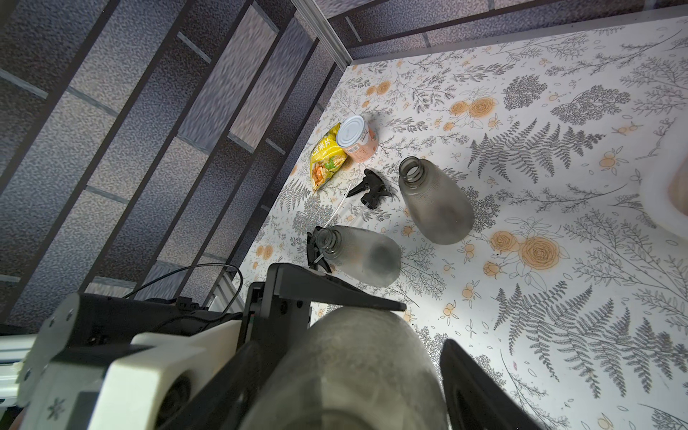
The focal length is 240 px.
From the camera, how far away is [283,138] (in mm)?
735

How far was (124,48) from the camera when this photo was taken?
18.32 inches

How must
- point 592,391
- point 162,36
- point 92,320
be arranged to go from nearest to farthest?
1. point 92,320
2. point 592,391
3. point 162,36

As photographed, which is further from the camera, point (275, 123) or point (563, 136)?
point (275, 123)

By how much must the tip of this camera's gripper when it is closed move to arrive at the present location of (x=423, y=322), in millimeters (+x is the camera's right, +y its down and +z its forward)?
(111, 94, 258)

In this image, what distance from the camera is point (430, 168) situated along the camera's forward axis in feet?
0.914

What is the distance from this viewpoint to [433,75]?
1.686 feet

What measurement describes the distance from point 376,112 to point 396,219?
277 millimetres

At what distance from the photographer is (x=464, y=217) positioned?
1.096ft

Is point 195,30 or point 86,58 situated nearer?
point 86,58

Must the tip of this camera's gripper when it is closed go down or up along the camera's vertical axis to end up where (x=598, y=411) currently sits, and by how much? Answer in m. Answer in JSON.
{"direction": "down", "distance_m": 0.125}

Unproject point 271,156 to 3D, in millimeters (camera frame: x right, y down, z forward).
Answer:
(-230, -169, 726)

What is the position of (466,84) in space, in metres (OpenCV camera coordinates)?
(0.226, -0.236, 0.458)

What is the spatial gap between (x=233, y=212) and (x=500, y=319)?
2.200 feet

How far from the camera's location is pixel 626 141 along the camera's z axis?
0.291 metres

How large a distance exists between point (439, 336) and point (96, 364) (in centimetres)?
34.6

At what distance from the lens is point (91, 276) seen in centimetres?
53.3

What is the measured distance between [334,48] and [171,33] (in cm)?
42.7

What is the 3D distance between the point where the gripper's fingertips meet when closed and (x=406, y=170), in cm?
22.5

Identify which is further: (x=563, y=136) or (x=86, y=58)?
(x=86, y=58)

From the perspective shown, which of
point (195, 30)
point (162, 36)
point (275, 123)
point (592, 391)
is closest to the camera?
point (592, 391)

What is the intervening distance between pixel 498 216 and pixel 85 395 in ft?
1.334

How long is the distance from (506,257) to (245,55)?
0.696 metres

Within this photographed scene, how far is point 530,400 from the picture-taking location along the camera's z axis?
26.1cm

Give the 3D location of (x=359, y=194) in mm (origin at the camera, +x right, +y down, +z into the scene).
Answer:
(28, -45, 518)

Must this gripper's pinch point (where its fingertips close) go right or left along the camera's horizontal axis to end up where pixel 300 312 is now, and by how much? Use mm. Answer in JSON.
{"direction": "left", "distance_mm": 34}

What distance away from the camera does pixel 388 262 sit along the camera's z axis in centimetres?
37.6
